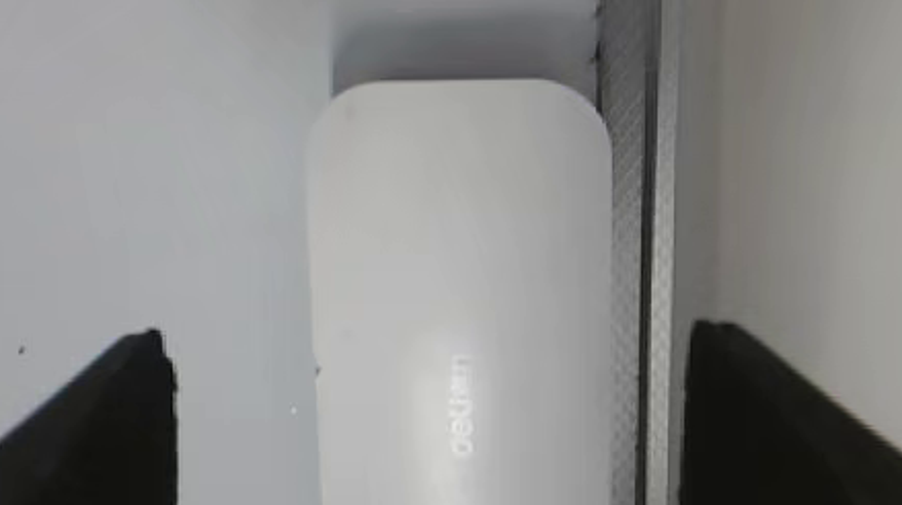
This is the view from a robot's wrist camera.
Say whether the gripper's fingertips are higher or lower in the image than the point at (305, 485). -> Higher
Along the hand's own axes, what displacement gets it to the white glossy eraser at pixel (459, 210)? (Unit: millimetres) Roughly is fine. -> 10 to the right; 27 down; 106 forward
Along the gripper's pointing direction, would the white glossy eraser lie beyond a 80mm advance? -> Yes
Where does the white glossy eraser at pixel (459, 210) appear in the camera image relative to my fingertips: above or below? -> Above
